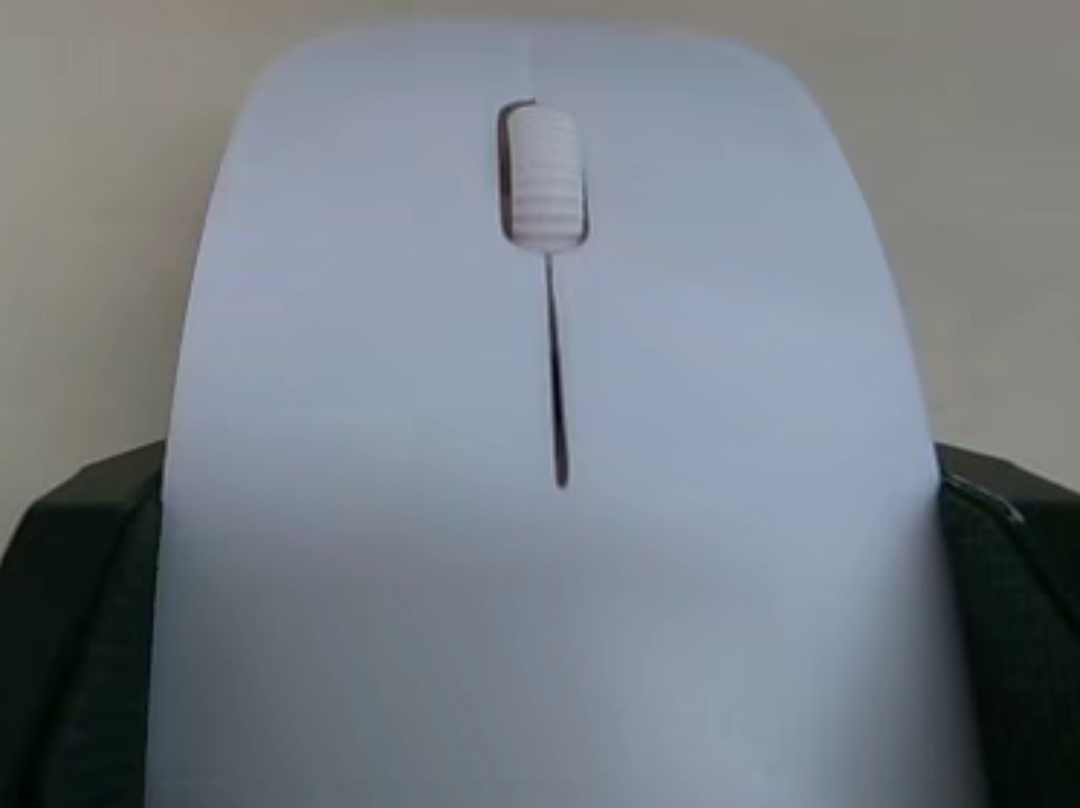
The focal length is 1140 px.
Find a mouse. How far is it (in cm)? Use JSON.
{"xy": [560, 745], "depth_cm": 7.3}
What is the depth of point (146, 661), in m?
0.08
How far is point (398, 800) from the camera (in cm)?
7.2
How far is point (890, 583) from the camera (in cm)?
7.9
